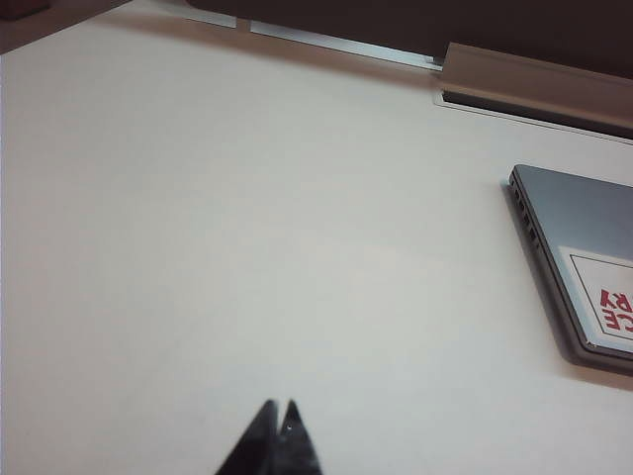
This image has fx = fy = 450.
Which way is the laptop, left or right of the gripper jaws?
Right.
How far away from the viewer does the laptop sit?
~37.7 centimetres.
